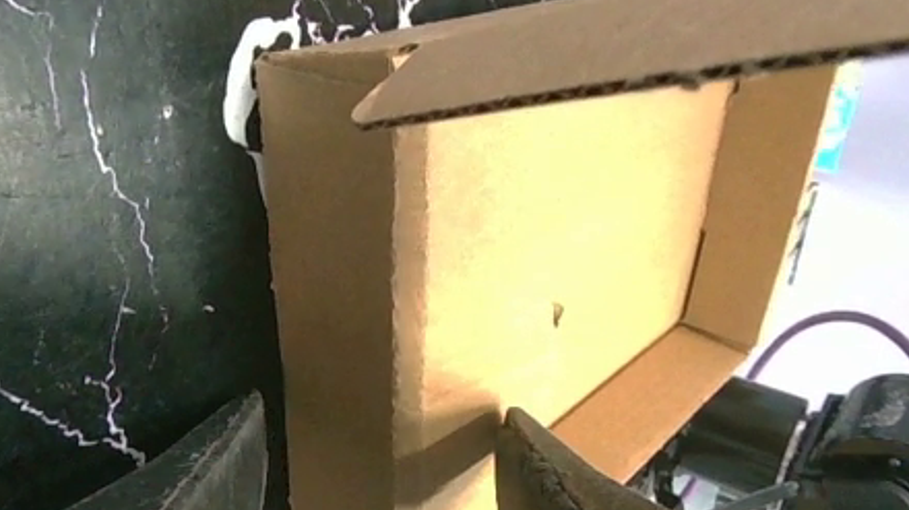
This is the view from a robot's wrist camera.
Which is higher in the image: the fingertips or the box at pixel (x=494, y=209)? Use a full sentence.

In the image, the box at pixel (x=494, y=209) appears higher than the fingertips.

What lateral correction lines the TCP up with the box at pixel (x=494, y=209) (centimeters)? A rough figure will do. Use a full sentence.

I need to move sideways to line up with the box at pixel (x=494, y=209), and the move is 2 cm to the right.

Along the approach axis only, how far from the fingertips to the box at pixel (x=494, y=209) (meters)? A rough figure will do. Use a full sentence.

Along the tool axis, the box at pixel (x=494, y=209) sits beyond the tool tip by 0.02 m.

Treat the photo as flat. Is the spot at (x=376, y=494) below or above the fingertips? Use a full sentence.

In the photo, the spot at (x=376, y=494) is below the fingertips.

